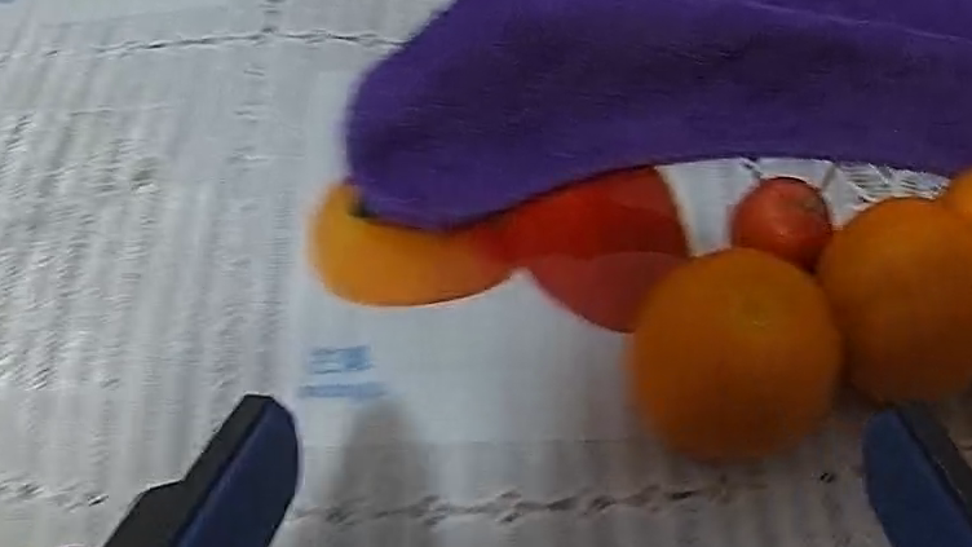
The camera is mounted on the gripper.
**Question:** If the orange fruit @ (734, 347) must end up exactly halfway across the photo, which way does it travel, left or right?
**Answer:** Left

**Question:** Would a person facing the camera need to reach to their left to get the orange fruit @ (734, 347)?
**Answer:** Yes

